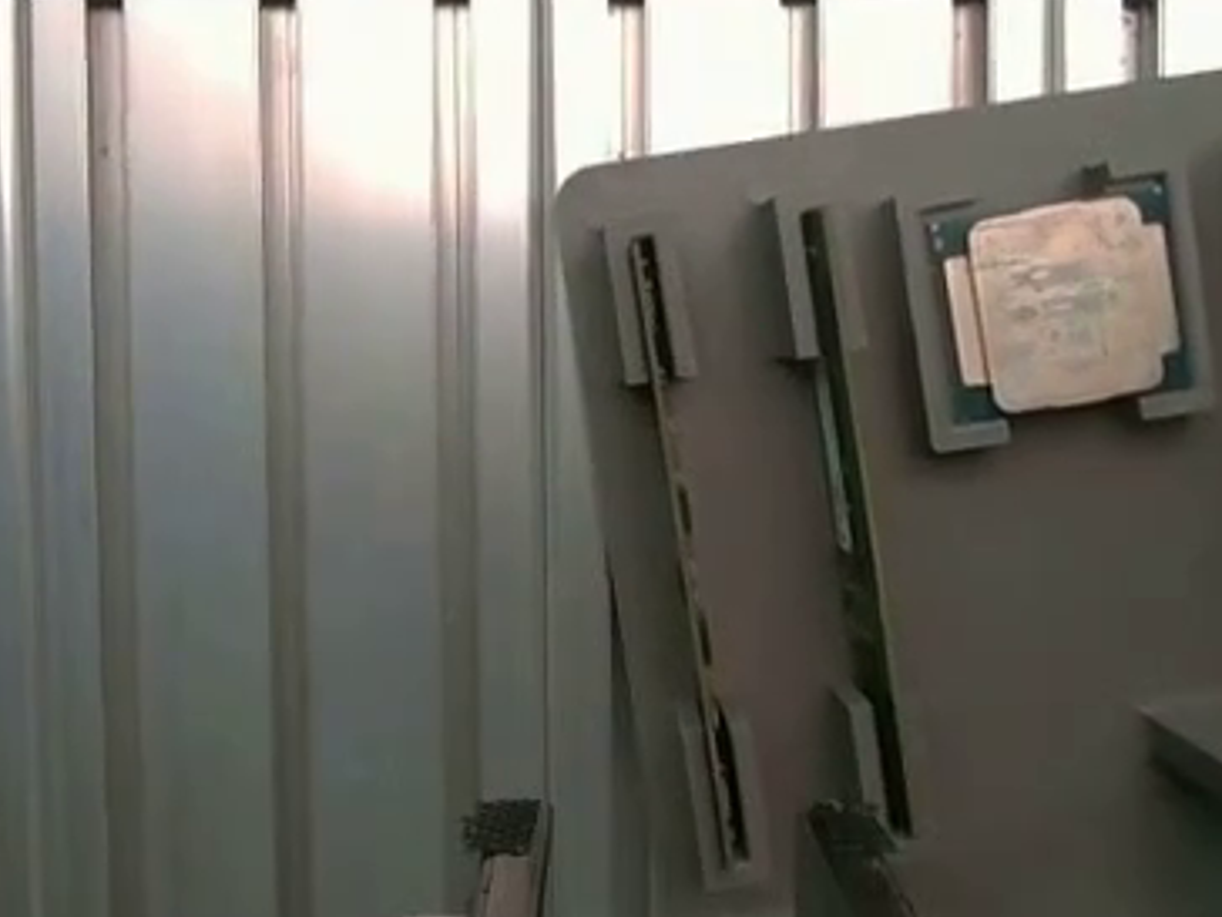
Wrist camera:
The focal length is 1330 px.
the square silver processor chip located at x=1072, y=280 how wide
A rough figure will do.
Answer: ~4 centimeters
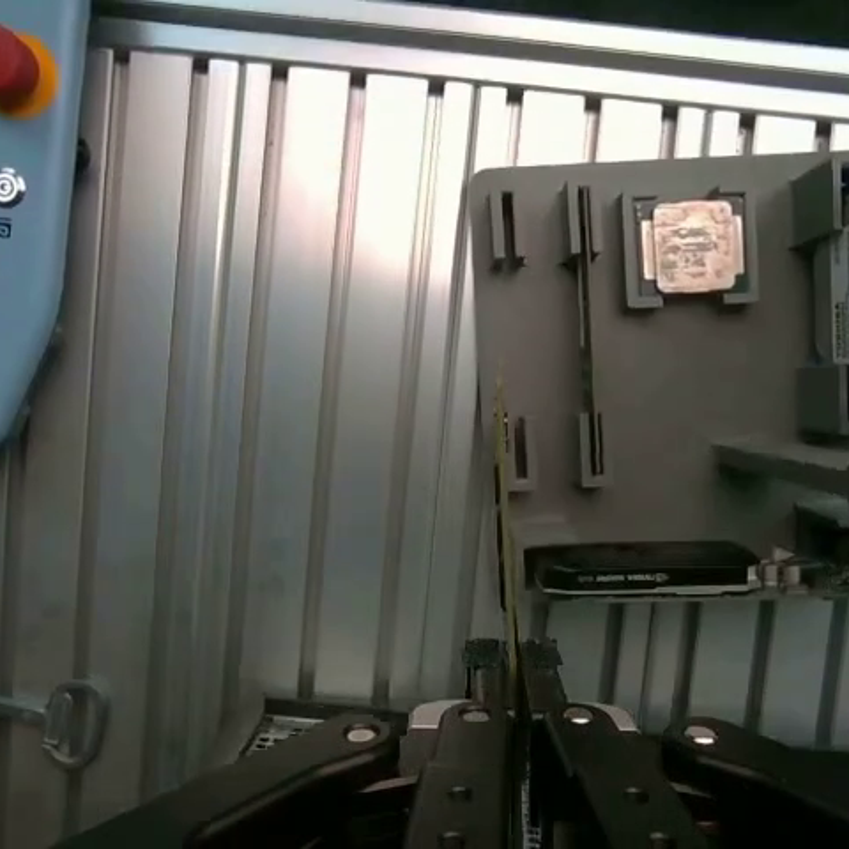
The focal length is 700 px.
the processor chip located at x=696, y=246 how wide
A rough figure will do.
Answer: ~5 centimeters
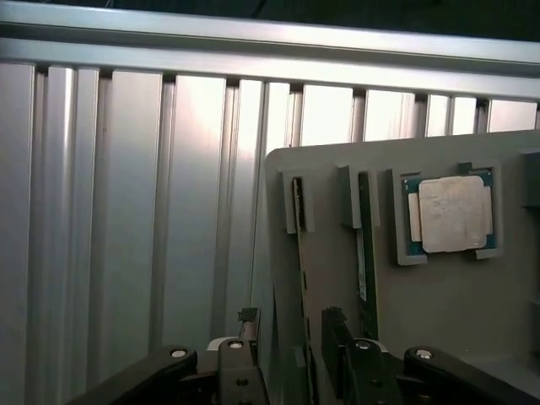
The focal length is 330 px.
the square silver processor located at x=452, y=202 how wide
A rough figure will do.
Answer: ~4 centimeters
